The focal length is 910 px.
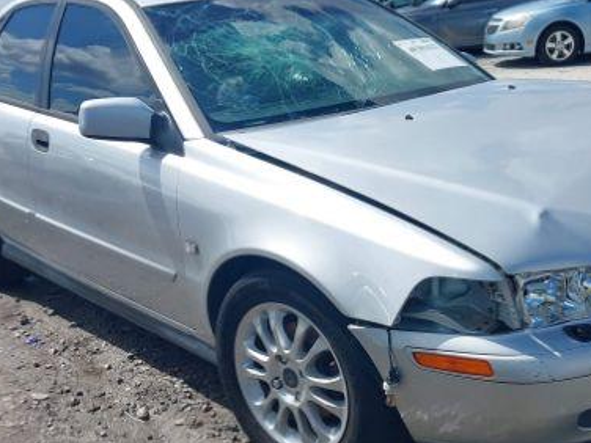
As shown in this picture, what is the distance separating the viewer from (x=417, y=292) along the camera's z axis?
262 cm

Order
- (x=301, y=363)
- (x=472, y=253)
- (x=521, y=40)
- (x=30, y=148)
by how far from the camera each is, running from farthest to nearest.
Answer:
(x=521, y=40) → (x=30, y=148) → (x=301, y=363) → (x=472, y=253)

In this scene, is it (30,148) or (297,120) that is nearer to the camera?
(297,120)

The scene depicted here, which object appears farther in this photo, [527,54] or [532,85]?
[527,54]

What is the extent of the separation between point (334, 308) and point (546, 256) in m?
0.69

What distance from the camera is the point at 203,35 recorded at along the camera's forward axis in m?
3.83

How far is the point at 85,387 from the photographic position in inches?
164

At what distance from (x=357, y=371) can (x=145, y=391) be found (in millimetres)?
1543

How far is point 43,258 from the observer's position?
466 cm

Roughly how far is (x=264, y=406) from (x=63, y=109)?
1.78 meters

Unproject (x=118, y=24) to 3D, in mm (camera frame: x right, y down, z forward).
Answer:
(-757, -848, 3960)

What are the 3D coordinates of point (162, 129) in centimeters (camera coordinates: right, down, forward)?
(-50, -35, 349)

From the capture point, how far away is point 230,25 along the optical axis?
3.91 meters

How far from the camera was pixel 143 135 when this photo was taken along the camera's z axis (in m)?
3.44

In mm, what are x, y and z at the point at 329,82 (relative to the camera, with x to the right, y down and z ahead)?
(142, -582, 3788)

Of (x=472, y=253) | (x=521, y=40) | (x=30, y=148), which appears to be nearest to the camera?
(x=472, y=253)

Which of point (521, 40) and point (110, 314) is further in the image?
point (521, 40)

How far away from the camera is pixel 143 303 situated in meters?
3.87

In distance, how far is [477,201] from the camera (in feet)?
8.84

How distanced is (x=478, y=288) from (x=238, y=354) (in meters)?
1.08

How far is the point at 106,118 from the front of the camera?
342cm

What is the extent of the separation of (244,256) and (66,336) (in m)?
1.96

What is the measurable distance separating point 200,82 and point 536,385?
72.3 inches
